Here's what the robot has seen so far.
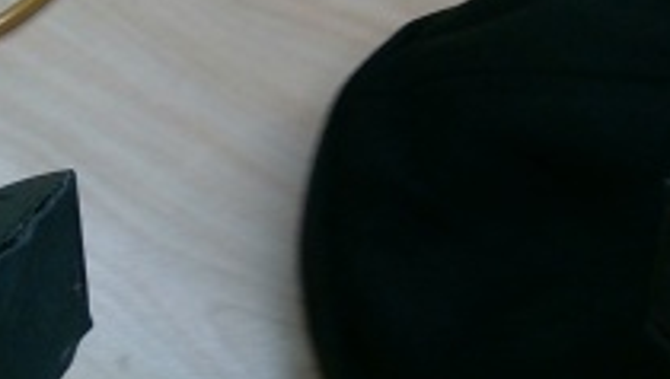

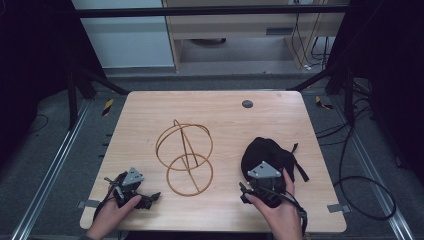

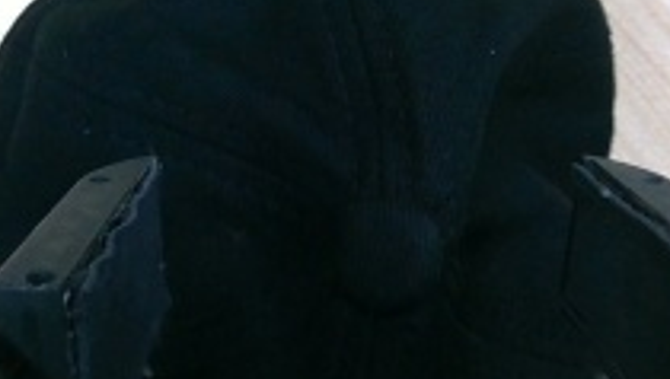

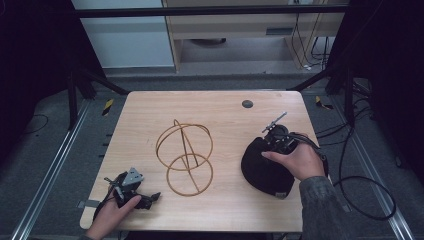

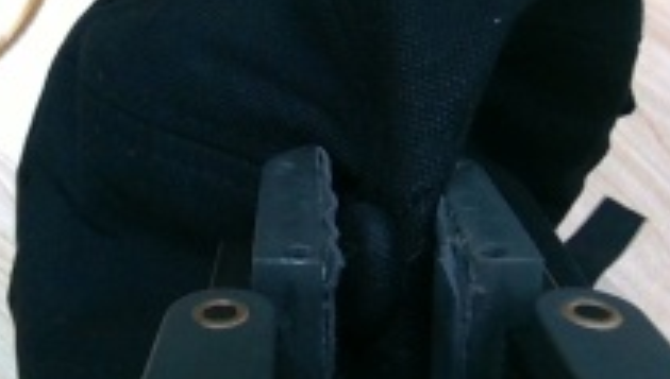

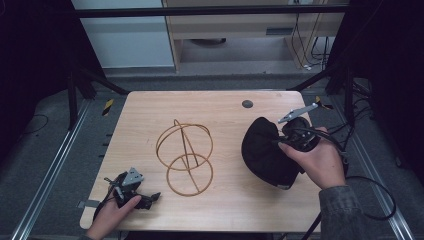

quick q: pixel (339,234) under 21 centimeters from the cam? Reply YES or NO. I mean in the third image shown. YES
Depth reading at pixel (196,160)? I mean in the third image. 11.3 centimeters or so.
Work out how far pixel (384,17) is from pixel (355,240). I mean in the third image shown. approx 3.7 centimeters
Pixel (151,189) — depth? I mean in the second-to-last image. The camera is 12.2 centimeters from pixel (151,189).
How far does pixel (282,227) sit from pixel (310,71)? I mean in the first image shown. Estimated: 5.7 centimeters.
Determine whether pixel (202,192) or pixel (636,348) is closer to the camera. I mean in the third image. Pixel (636,348), I think.
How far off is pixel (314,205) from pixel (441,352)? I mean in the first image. It comes to 4.8 centimeters.
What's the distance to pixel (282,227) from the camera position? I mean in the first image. The camera is 20.2 centimeters from pixel (282,227).
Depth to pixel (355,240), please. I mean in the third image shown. The camera is 10.7 centimeters from pixel (355,240).
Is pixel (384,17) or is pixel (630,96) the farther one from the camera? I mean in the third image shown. Pixel (630,96) is deeper.
